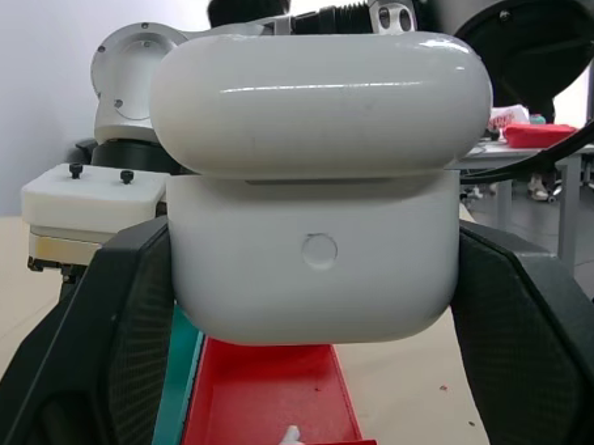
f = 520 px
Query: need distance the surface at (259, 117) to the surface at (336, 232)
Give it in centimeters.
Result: I get 2.3 cm.
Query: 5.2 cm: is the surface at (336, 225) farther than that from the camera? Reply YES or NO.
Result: YES
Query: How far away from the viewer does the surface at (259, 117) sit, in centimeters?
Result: About 7.3 cm.
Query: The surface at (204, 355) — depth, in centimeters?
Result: Its depth is about 28.1 cm.
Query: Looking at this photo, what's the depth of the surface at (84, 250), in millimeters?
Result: Somewhere near 182 mm.
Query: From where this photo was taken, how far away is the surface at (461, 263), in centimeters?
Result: 9.3 cm or so.
